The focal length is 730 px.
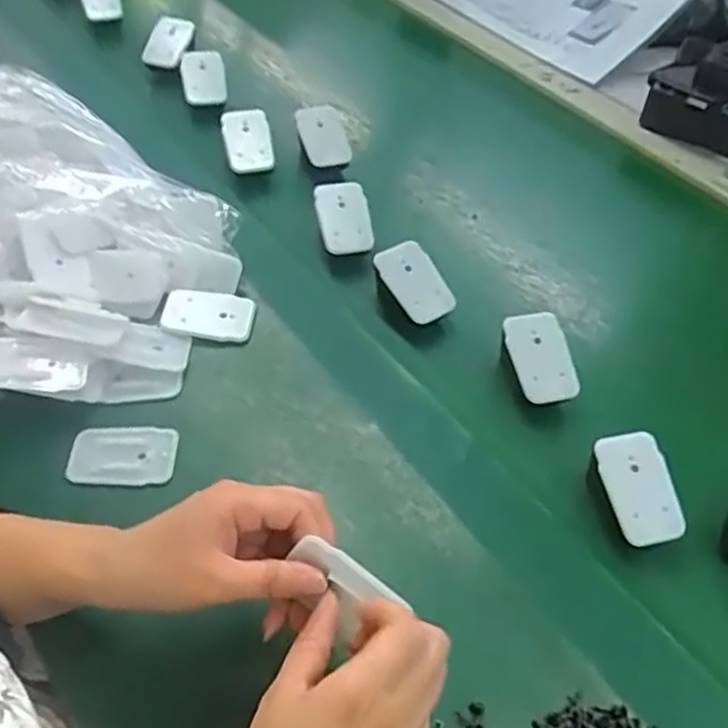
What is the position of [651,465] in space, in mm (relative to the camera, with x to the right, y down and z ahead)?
(184, 65, 466)

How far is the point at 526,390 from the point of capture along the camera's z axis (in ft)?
1.73

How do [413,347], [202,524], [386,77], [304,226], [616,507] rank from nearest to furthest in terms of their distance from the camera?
1. [202,524]
2. [616,507]
3. [413,347]
4. [304,226]
5. [386,77]

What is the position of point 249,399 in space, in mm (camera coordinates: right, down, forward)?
(-84, 26, 531)

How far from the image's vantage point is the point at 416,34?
88.3 cm

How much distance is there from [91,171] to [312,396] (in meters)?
0.24

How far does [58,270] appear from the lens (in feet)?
1.74

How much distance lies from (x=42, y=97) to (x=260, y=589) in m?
0.46

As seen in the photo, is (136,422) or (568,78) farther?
(568,78)

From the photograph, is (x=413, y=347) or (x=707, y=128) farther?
(x=707, y=128)

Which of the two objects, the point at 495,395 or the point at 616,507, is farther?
the point at 495,395

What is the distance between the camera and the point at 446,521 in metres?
0.48

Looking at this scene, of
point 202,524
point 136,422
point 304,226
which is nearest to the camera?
point 202,524

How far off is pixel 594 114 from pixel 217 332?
1.641 ft

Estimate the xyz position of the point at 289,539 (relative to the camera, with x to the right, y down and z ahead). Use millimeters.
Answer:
(-39, 92, 380)

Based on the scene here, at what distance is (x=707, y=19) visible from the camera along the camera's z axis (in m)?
0.84

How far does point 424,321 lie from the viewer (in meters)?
0.57

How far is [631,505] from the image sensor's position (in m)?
0.46

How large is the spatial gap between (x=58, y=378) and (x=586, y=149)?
588 mm

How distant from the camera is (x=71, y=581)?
1.176 ft

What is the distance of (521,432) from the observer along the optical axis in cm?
52.1

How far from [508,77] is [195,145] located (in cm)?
37.1

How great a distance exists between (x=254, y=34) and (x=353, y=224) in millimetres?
449
